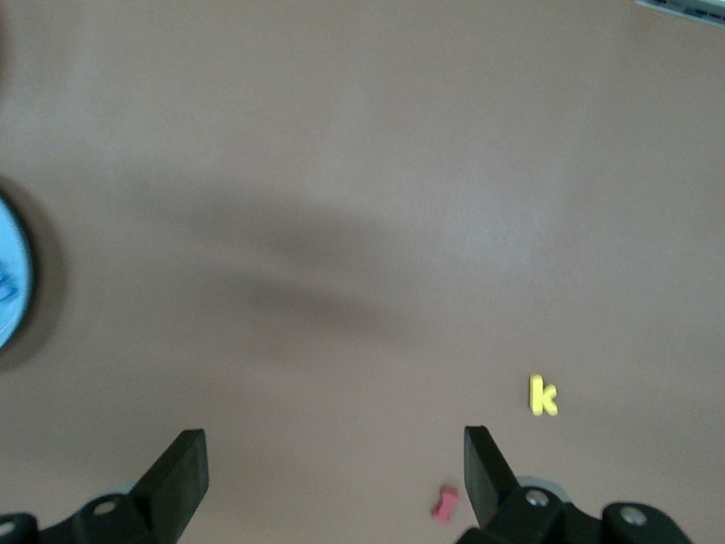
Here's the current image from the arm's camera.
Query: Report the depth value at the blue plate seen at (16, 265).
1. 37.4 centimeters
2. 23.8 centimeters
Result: 1
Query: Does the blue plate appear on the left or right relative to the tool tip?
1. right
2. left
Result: 2
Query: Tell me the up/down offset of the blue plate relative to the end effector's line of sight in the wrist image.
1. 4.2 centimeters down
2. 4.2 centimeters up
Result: 2
